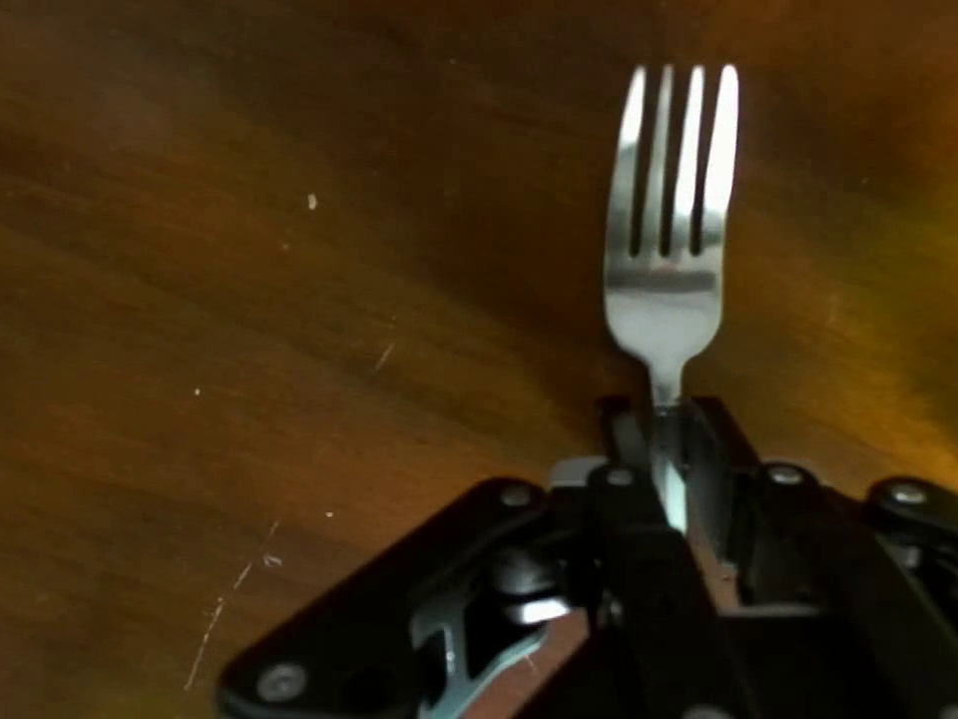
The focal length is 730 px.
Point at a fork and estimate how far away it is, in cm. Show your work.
Pixel: (664, 271)
Opposite edges: (604, 288), (720, 299)
Apparent size = sqrt((720 - 604)^2 + (299 - 288)^2) = 117 px
Actual size: about 2.7 cm
Depth = focal length * actual size / apparent size = 730 * 2.7 / 117 = 16.8 cm
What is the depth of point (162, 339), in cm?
17.6
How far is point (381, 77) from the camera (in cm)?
16.7
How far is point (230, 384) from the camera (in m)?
0.18
